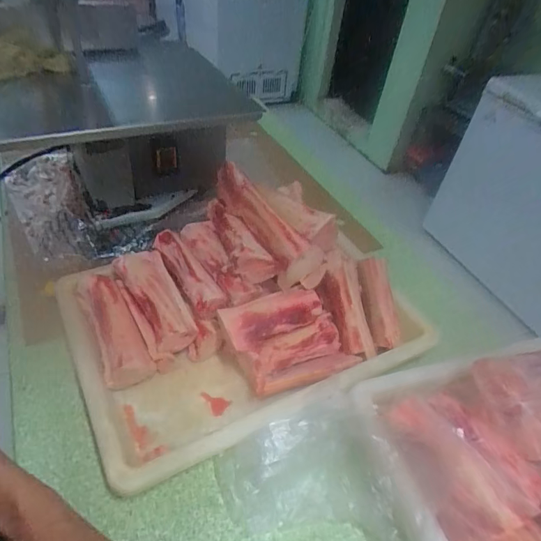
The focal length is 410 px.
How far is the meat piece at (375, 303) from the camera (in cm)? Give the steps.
Endpoints: (368, 256), (388, 349)
Real size ≈ 18.0 cm
Apparent size = √((388 - 368)² + (349 - 256)²) = 95 px
Distance = focal length · real size / apparent size = 410 · 18.0 / 95 = 77.7 cm
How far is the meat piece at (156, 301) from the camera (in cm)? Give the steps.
Endpoints: (130, 253), (185, 349)
Real size ≈ 20.2 cm
Apparent size = √((185 - 130)² + (349 - 253)²) = 111 px
Distance = focal length · real size / apparent size = 410 · 20.2 / 111 = 74.6 cm
